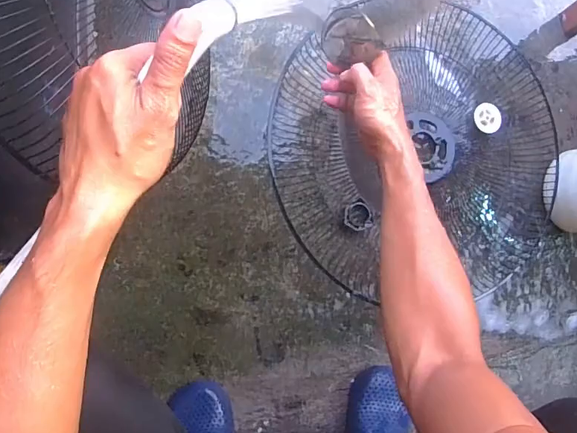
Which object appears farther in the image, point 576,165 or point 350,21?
point 576,165

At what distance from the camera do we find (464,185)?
740mm

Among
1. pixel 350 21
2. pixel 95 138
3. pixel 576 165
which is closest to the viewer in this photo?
pixel 95 138

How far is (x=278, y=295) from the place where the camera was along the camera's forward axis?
0.715 m

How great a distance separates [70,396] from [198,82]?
1.772ft

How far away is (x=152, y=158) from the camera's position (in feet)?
0.877

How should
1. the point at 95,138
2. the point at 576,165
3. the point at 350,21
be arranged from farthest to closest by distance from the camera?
the point at 576,165 > the point at 350,21 > the point at 95,138

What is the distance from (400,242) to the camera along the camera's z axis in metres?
0.455

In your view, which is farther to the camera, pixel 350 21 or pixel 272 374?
pixel 272 374

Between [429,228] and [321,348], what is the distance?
351 mm

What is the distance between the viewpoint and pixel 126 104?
253mm

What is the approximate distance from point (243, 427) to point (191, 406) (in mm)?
108

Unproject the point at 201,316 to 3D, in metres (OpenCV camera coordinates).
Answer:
(-0.132, 0.160, 0.703)

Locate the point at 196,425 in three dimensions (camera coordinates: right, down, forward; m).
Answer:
(-0.126, 0.321, 0.634)

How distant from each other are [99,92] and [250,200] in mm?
469

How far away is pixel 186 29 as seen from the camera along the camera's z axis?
249mm

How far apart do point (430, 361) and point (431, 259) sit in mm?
99

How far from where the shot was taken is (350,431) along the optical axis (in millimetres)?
668

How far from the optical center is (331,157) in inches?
28.93

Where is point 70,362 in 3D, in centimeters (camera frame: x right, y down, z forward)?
(-13.0, 9.5, 25.0)

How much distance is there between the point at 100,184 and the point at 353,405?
58.3cm

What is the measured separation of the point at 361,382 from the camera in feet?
2.324
